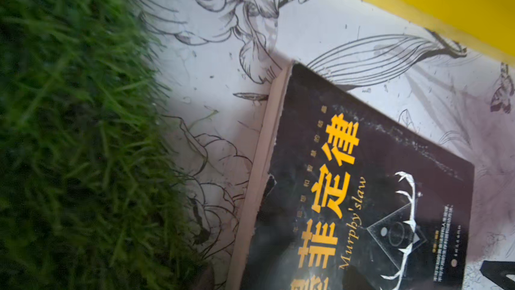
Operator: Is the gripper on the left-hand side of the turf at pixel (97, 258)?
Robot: No
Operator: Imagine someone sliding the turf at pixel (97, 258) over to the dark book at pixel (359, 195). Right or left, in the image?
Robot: Right
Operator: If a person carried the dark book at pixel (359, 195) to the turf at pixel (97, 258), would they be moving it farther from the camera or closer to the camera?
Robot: Closer
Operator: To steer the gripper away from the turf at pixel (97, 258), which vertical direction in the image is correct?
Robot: Down
